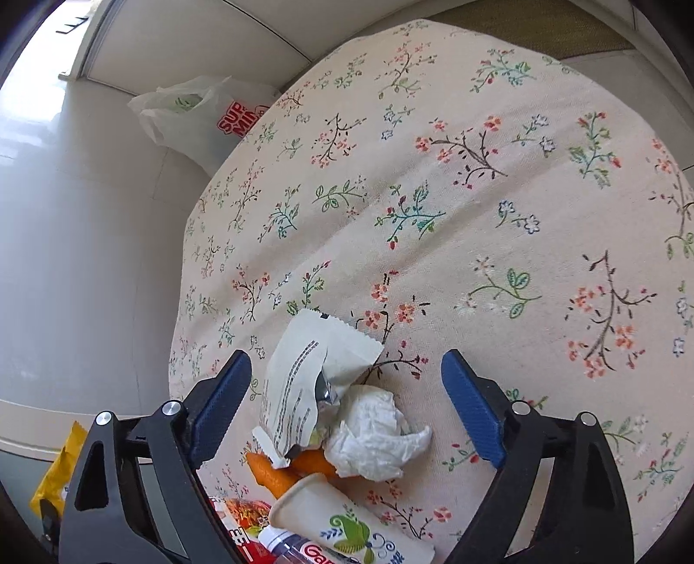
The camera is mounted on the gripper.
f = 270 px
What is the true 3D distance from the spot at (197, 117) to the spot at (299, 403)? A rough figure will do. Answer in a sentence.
The spot at (197, 117) and the spot at (299, 403) sit about 68 cm from each other.
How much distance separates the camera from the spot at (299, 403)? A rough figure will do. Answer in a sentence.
The distance from the camera to the spot at (299, 403) is 12 cm.
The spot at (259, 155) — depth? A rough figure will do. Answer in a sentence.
From the viewpoint of this photo, the spot at (259, 155) is 26 cm away.
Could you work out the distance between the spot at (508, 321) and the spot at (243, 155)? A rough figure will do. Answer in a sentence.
A string stretched from the spot at (508, 321) to the spot at (243, 155) would measure 32 cm.
